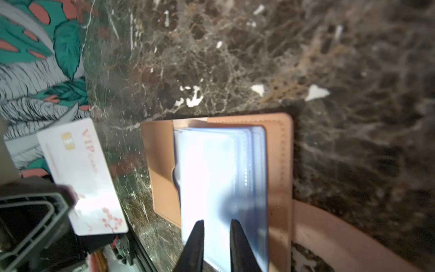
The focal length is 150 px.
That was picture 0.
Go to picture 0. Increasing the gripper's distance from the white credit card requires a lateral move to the right.
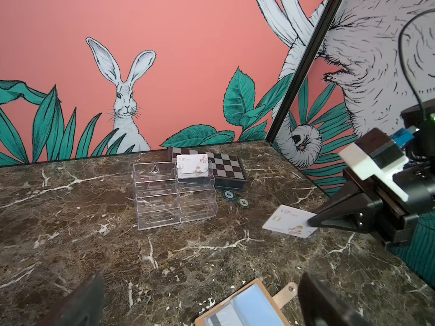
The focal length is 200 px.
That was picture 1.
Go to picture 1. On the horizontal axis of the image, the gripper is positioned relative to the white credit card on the left.
